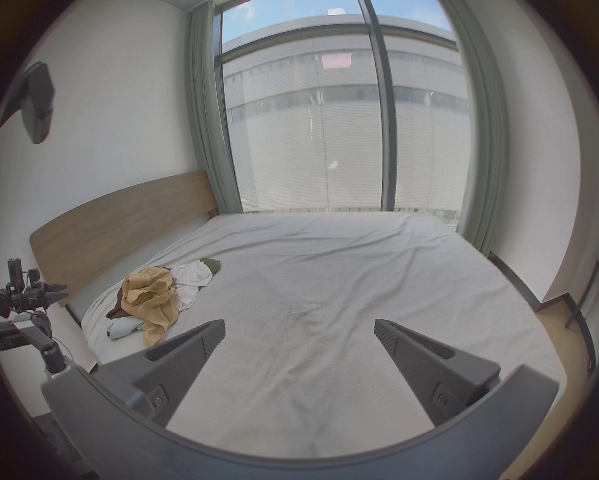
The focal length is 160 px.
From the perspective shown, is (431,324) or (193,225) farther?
(193,225)

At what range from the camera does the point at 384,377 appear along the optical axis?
0.25 m

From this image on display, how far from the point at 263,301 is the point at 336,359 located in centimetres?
28.8

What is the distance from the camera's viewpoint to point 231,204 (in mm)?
1465

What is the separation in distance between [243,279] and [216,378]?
37.4 cm

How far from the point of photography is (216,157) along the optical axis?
123.8cm

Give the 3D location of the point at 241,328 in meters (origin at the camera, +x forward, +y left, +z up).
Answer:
(0.415, 0.163, -0.250)

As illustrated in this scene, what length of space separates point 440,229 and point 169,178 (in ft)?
6.33

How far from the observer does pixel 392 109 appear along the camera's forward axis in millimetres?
855

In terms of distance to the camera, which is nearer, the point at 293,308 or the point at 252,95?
the point at 293,308

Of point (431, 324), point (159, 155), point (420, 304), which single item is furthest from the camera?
point (159, 155)

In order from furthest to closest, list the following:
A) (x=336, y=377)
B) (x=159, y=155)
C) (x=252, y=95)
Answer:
1. (x=252, y=95)
2. (x=159, y=155)
3. (x=336, y=377)

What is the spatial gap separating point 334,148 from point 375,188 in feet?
1.56

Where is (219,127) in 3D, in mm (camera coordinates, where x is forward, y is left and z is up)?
(1140, 689, 977)

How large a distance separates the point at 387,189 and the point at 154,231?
1755mm

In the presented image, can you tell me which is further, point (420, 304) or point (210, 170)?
point (210, 170)

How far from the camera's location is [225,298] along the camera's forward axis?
52.5 cm

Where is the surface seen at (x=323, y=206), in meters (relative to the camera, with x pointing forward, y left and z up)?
(1.419, -0.221, 0.308)

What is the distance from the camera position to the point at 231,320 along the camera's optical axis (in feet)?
1.45

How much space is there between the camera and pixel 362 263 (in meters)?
0.62

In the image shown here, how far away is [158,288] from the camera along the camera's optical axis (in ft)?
1.50

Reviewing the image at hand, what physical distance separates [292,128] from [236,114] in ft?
1.89

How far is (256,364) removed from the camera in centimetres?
31.8
